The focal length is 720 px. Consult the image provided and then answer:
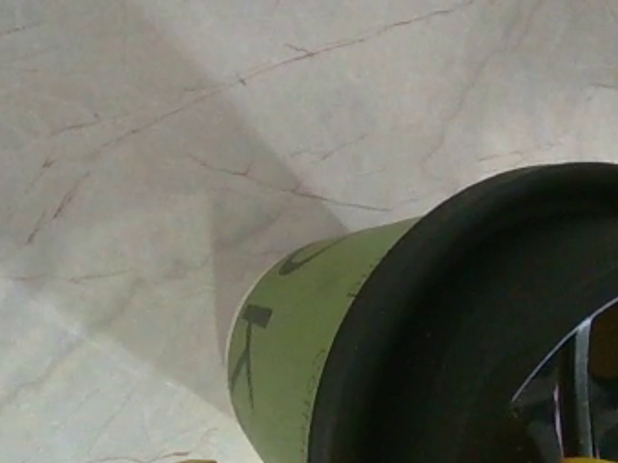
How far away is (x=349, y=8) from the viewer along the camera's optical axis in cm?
20.9

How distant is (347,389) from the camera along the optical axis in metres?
0.099

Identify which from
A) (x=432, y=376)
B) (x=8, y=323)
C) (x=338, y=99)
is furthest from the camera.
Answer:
(x=338, y=99)

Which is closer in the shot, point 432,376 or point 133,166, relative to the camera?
point 432,376

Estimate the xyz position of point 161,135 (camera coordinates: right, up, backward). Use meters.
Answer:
(-0.038, 0.025, -0.190)

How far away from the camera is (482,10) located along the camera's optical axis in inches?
8.92

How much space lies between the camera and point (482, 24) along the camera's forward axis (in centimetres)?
22.7

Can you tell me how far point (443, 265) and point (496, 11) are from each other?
0.151 m

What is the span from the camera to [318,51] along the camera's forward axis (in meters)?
0.206

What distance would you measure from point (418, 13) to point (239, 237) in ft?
0.291

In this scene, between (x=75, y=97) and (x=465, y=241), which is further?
(x=75, y=97)

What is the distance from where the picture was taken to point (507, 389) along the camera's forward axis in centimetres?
8.7

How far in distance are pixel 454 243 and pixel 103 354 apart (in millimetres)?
112

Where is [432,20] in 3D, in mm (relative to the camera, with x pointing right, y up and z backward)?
(39, 66, -220)

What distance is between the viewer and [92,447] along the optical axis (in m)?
0.184

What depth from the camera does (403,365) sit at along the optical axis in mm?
100

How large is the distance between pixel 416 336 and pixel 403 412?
1.1 centimetres

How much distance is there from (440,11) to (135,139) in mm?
102

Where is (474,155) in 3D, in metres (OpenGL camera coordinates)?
(0.053, 0.024, -0.225)

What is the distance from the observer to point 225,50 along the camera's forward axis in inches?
7.73

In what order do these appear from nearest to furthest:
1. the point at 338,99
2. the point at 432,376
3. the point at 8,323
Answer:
1. the point at 432,376
2. the point at 8,323
3. the point at 338,99

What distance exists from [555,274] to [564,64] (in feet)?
0.546
